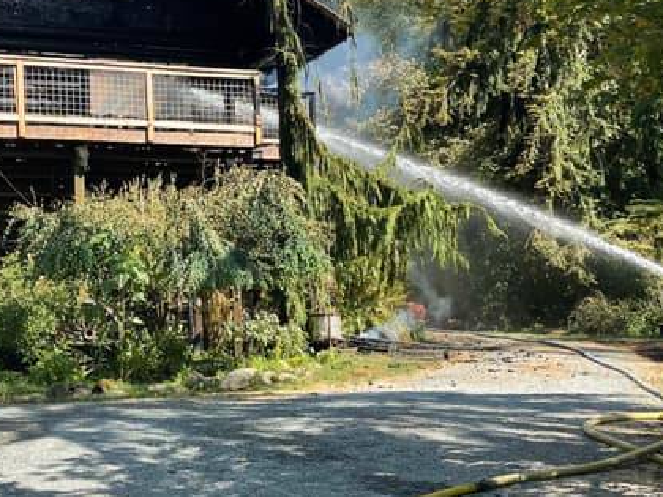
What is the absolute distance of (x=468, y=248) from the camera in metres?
26.6

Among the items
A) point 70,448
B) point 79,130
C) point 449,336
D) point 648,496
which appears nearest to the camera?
point 648,496

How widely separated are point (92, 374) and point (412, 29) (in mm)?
35974

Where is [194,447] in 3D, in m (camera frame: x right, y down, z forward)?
(-1.13, 1.63, 8.71)

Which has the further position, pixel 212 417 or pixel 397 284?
pixel 397 284

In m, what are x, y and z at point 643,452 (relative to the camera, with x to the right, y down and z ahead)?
(2.30, 1.50, 8.09)

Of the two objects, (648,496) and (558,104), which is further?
(558,104)

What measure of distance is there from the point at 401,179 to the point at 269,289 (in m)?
6.24

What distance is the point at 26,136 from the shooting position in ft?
53.0

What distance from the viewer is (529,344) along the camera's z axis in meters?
19.4

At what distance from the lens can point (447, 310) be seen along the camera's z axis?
27707 mm

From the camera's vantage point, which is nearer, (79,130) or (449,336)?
(79,130)

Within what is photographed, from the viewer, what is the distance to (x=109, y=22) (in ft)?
66.1

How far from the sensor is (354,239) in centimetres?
1765

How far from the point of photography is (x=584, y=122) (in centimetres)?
2581

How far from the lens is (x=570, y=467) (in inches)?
297

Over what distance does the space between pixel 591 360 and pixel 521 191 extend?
35.8ft

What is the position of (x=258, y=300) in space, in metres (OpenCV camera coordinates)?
(-1.08, 0.76, 15.47)

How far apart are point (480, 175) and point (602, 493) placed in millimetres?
20026

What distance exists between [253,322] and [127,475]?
24.1 feet

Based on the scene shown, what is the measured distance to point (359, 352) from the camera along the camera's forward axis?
680 inches

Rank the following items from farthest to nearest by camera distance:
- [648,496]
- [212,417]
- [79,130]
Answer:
[79,130] → [212,417] → [648,496]

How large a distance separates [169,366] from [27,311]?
198 centimetres
